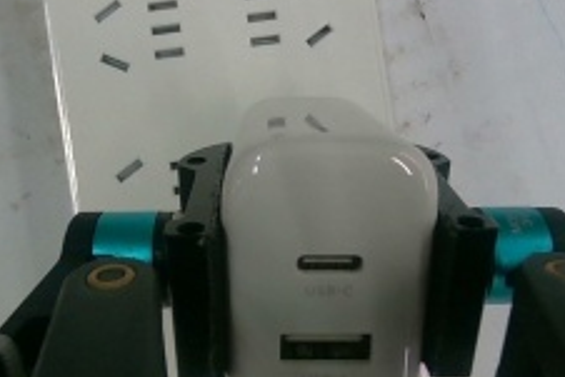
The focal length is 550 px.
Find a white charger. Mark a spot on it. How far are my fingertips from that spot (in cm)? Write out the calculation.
Where the fingertips would meet: pixel (307, 250), depth: about 11.2 cm
White charger: pixel (328, 283), depth: about 8.3 cm
Forward = object depth - fingertip depth = 8.3 - 11.2 = -2.9 cm
Right of the fingertips: about 0.1 cm
Down from the fingertips: about 0.3 cm
Distance = sqrt(forward^2 + right^2 + down^2) = sqrt((-2.9)^2 + 0.1^2 + 0.3^2) = 2.9 cm
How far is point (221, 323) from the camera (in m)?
0.088
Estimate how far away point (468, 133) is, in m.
0.174
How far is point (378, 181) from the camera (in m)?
0.080
